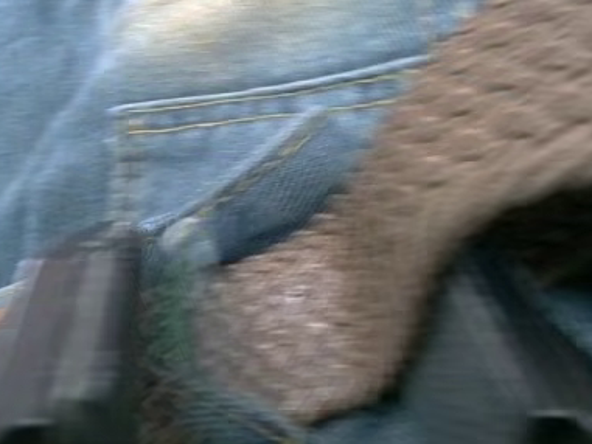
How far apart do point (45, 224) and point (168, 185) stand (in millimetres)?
49

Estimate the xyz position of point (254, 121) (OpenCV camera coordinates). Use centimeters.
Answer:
(-0.9, -2.1, 12.7)

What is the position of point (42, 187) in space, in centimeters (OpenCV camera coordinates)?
(-7.4, -1.0, 17.0)

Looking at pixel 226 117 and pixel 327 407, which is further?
pixel 226 117

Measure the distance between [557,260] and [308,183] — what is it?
0.05m

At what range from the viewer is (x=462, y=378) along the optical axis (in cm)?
6.7

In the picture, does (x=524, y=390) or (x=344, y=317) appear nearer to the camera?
(x=524, y=390)

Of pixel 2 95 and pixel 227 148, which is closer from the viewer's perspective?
pixel 227 148

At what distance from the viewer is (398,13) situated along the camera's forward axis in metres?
0.12

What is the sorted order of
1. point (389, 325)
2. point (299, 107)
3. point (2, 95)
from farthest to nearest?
point (2, 95)
point (299, 107)
point (389, 325)

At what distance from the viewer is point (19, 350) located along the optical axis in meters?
0.06

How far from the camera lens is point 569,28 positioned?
0.07m

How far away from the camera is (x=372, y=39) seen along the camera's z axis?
11.9cm

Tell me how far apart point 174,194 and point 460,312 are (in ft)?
0.27

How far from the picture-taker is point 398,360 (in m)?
0.08

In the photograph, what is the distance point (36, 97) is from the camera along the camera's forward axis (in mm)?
195

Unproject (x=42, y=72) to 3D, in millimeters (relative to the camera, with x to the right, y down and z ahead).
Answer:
(-86, -51, 198)

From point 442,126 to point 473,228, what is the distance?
11 mm

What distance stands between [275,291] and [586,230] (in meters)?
0.04

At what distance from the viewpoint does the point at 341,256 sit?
9.3 cm

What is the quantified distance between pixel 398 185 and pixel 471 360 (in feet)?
0.07

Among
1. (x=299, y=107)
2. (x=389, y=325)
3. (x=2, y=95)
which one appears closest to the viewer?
(x=389, y=325)

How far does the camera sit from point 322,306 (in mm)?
92
